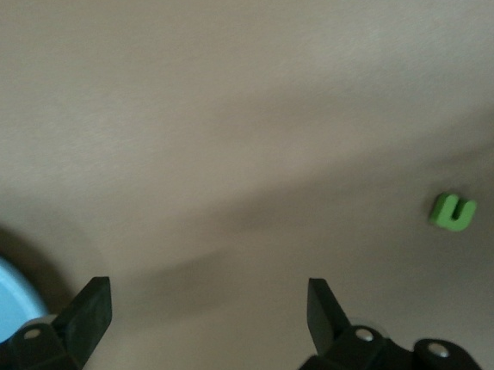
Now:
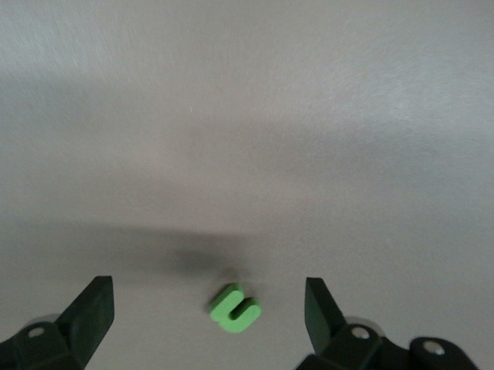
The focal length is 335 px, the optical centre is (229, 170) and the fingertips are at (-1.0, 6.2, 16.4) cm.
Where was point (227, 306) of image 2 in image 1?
[448, 211]
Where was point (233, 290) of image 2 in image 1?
[447, 196]
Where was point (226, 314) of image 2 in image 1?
[449, 217]
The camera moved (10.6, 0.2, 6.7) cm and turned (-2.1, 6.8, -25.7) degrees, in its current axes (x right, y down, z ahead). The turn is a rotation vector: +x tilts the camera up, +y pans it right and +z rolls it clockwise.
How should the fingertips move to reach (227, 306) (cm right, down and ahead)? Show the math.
In image 1: (448, 211)
Lens distortion: small
Without the rotation = (448, 211) rotated by (2.1, -6.8, 25.7) degrees = (362, 273)
Shift in x = 362 - 227 = 135 px
Pixels from centre = 362 - 229 = 133 px
Depth = (focal length * move right - pixels from centre * move ahead) / shift = (335 * 10.6 - 133 * 6.7) / 135 = (3551 - 891.1) / 135 = 2659.9 / 135 = 19.7 cm
Right of the camera = (x - centre x) * depth / focal length = (227 - 229) * 19.7 / 335 = -0.1 cm
Down from the camera = (y - centre y) * depth / focal length = (306 - 170) * 19.7 / 335 = 8.0 cm
From the fingertips = (right, down, depth) - fingertips = (-0.1, 8.0, 19.7) - (-1.0, 6.2, 16.4) = (0.9, 1.8, 3.3) cm
Would closing now pinch that exact spot? no
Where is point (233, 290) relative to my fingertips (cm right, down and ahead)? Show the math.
In image 1: (447, 196)
Lens distortion: small
Without the rotation = (447, 196) rotated by (2.1, -6.8, 25.7) degrees = (367, 260)
Shift in x = 367 - 233 = 134 px
Pixels from centre = 367 - 229 = 138 px
Depth = (focal length * move right - pixels from centre * move ahead) / shift = (335 * 10.6 - 138 * 6.7) / 134 = (3551 - 924.6) / 134 = 2626.4 / 134 = 19.6 cm
Right of the camera = (x - centre x) * depth / focal length = (233 - 229) * 19.6 / 335 = 0.2 cm
Down from the camera = (y - centre y) * depth / focal length = (290 - 170) * 19.6 / 335 = 7.0 cm
From the fingertips = (right, down, depth) - fingertips = (0.2, 7.0, 19.6) - (-1.0, 6.2, 16.4) = (1.2, 0.8, 3.2) cm
Would closing now pinch that exact spot? no
